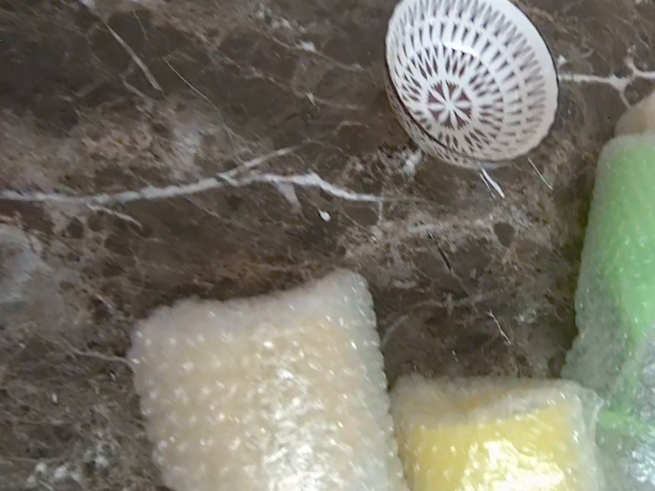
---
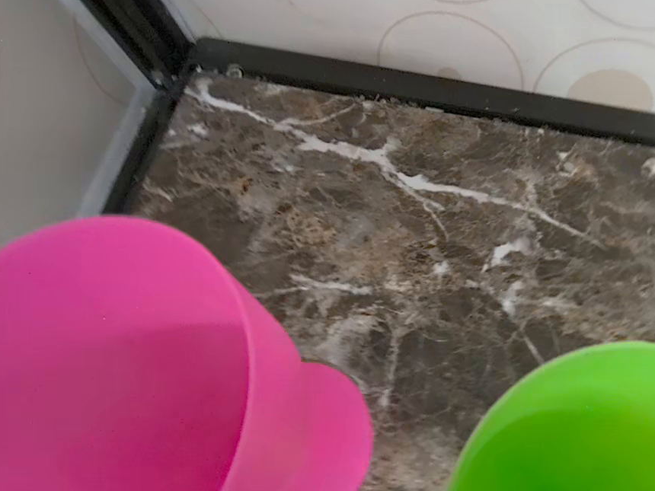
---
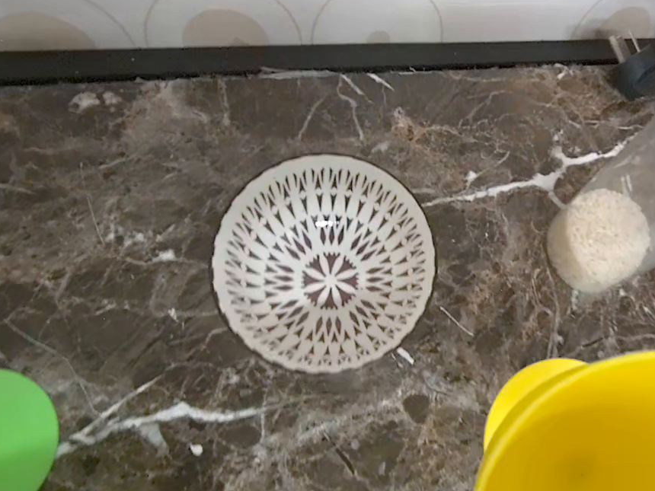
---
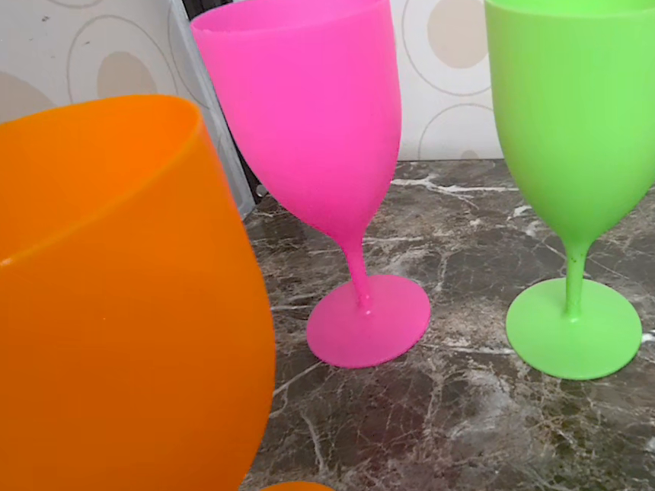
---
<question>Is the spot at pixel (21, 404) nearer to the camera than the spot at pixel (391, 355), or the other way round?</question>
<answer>spot at pixel (21, 404)</answer>
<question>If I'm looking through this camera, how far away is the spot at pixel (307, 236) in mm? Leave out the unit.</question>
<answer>405</answer>
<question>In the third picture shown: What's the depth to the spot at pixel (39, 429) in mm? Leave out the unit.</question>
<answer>309</answer>
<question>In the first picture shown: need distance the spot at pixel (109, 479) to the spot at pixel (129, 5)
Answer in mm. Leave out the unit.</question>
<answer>235</answer>
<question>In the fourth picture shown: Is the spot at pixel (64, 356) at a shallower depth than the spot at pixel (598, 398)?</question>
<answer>Yes.</answer>
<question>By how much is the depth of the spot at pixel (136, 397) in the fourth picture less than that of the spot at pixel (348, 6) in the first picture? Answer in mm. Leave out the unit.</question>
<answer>236</answer>
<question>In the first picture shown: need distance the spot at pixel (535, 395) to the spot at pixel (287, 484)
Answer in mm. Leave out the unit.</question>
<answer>109</answer>
